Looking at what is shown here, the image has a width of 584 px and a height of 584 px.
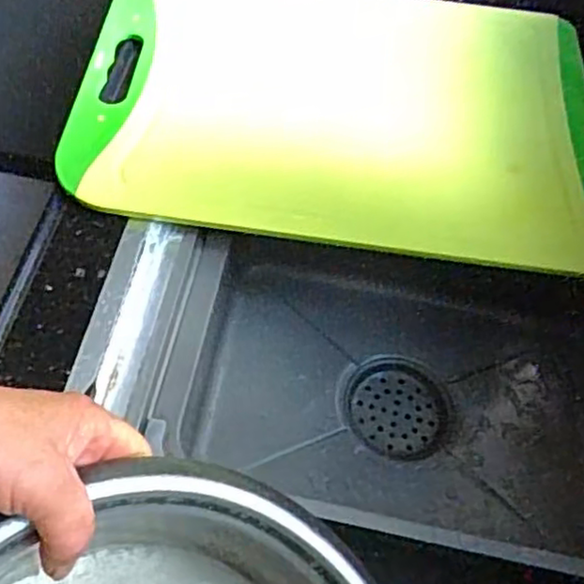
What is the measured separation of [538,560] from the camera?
426mm

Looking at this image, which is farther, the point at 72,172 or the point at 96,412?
the point at 72,172

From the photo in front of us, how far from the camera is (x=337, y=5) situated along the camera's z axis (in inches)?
26.02

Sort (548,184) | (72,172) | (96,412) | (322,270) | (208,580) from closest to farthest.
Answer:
(96,412)
(208,580)
(72,172)
(548,184)
(322,270)

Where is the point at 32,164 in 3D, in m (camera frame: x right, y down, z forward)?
(-0.627, -0.307, 1.586)

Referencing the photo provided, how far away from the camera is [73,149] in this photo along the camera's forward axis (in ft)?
1.646

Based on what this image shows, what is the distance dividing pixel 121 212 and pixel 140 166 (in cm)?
4.7

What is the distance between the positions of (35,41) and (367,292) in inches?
41.84

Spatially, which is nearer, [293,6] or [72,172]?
[72,172]

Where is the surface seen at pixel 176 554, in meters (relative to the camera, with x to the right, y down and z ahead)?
(-0.063, 0.142, 0.368)

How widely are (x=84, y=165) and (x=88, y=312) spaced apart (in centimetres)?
11.8

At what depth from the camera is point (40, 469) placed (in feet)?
0.826

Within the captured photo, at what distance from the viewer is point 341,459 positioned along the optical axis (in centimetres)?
53.0

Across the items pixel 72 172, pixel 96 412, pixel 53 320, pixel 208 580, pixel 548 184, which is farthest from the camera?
pixel 548 184

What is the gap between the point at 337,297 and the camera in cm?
60.8

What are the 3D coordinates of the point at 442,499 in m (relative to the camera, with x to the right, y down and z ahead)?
(0.112, 0.155, 0.524)

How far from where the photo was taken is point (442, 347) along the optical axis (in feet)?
1.954

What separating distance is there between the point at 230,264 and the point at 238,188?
99 millimetres

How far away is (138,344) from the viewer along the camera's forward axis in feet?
1.481

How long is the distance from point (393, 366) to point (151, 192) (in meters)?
0.250

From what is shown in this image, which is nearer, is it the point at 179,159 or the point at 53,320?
the point at 53,320

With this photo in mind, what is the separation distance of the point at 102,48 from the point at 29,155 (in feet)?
3.626

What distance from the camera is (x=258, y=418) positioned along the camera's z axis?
0.535m
